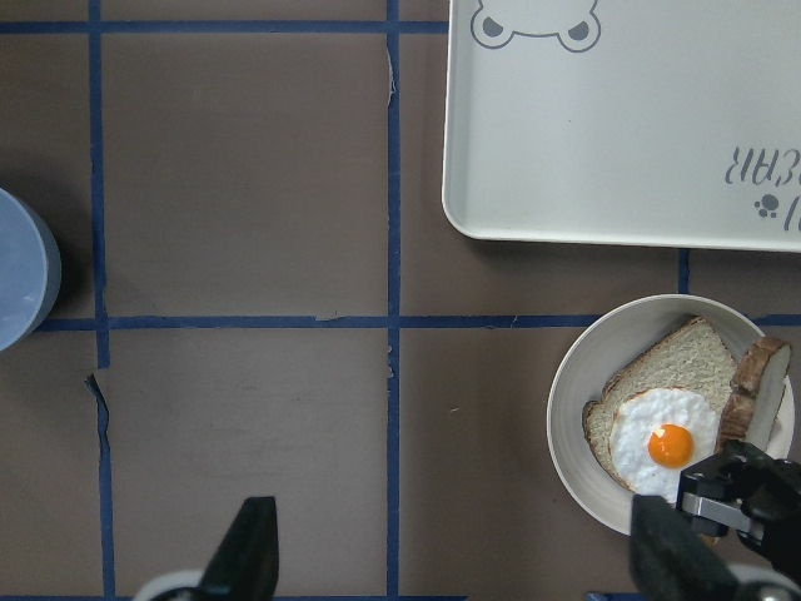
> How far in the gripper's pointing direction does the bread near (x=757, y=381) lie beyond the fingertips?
20.2 cm
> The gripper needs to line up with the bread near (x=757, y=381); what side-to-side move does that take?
Right: 20.7 cm
